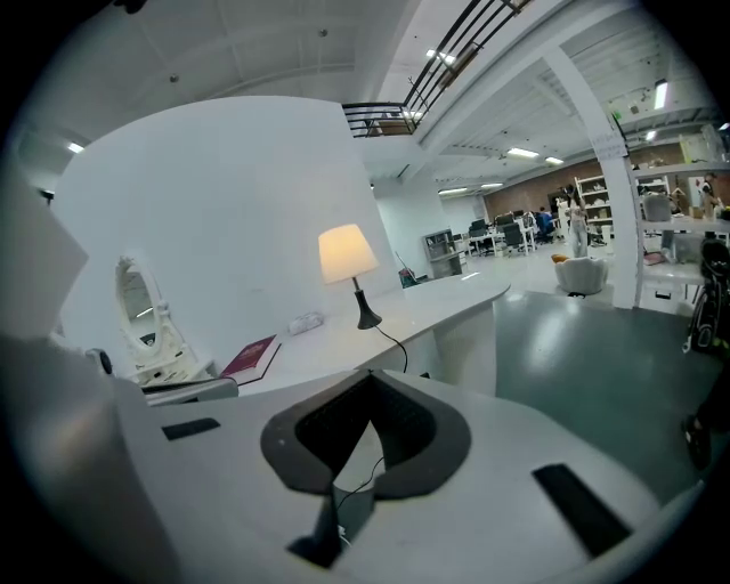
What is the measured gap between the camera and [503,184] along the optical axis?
396.8 centimetres

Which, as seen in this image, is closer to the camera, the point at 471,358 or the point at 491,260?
the point at 471,358

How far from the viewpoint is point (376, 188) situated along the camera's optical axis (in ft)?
11.511

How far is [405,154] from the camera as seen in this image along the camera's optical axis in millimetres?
2418

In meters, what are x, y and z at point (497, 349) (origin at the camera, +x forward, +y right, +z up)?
(1.244, 1.104, -0.527)

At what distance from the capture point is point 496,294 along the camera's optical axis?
1.664ft

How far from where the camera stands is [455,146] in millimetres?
2528

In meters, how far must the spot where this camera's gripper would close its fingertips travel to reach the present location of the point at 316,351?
0.511

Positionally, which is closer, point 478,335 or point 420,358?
point 478,335

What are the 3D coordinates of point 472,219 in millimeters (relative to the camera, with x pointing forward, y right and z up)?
(4444, 3025, 2024)

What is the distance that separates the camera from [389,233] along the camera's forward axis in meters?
3.678

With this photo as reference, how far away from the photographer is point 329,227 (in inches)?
34.57

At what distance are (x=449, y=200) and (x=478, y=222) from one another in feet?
3.494

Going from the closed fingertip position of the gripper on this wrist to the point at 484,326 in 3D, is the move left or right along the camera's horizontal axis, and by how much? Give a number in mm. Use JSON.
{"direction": "right", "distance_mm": 464}

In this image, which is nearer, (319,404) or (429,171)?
(319,404)

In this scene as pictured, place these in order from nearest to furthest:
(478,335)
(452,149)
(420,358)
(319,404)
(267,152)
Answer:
(319,404) < (478,335) < (267,152) < (420,358) < (452,149)

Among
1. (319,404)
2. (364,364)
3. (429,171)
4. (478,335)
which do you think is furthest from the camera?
(429,171)

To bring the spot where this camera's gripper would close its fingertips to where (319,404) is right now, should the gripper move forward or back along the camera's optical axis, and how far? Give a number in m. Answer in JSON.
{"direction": "back", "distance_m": 0.039}

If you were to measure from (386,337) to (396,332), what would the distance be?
34 mm

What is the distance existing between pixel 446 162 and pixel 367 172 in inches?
68.85

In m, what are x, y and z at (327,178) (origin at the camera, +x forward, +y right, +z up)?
(0.844, -0.229, 0.605)

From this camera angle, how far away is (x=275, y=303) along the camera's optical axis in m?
0.855

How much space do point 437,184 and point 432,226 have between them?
4.243 ft

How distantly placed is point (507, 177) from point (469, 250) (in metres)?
2.666

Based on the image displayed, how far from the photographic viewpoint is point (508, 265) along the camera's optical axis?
3.188 m

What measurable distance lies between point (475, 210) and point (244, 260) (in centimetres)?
568.8

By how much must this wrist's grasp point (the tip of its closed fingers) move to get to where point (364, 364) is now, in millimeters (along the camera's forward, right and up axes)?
(314, -6, -141)
